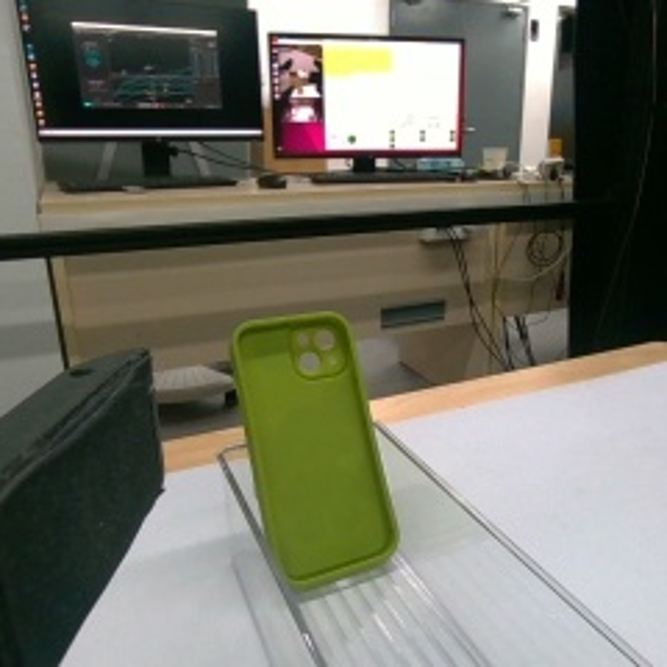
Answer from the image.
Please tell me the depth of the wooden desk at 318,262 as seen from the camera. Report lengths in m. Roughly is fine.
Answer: 1.57 meters or so.
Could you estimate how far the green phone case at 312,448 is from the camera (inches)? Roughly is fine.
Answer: 14 inches, roughly.
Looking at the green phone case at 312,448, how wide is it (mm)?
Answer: Close to 75 millimeters.
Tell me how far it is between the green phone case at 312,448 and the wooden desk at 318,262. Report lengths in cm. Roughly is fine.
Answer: About 125 centimeters.
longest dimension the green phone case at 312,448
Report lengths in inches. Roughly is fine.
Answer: It's 6 inches long.
